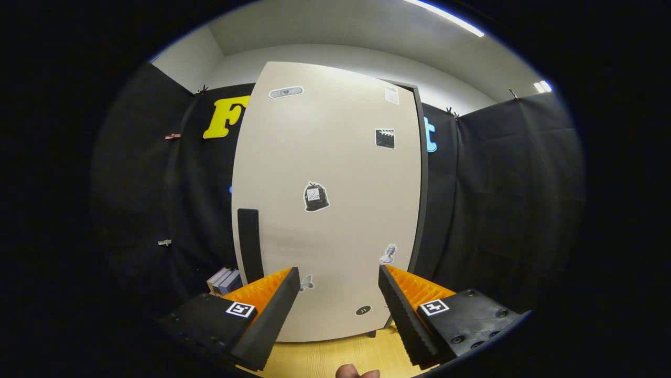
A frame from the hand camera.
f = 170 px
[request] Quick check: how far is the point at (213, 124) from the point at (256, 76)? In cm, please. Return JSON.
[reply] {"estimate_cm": 44.8}
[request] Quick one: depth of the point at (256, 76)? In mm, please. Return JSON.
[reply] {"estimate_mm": 711}
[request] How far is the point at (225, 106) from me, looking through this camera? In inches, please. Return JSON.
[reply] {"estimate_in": 25.2}
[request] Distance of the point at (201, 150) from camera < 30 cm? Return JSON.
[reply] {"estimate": false}
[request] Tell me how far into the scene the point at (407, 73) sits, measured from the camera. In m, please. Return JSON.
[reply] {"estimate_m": 0.925}
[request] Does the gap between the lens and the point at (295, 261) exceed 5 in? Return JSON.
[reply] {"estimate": true}
